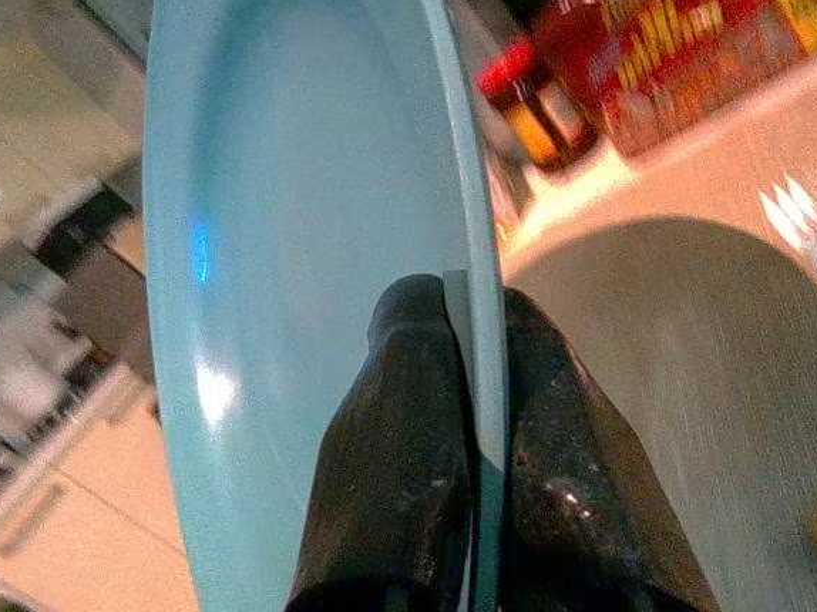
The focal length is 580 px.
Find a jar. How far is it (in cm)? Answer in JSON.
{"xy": [517, 84], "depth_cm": 45.5}
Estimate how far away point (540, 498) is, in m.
0.06
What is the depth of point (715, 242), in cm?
29.1
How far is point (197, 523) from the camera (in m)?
0.20
